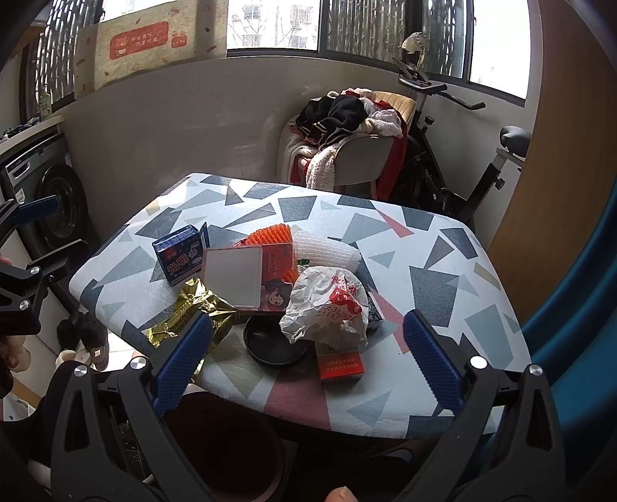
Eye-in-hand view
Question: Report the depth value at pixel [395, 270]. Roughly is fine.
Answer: 0.44 meters.

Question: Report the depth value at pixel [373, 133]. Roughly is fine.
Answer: 0.92 meters.

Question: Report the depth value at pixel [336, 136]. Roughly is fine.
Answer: 0.96 meters.

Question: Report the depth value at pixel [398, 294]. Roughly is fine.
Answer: 0.39 meters.

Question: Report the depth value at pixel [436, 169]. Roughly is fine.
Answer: 1.07 meters.

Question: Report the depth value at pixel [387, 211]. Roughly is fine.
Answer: 0.62 meters.

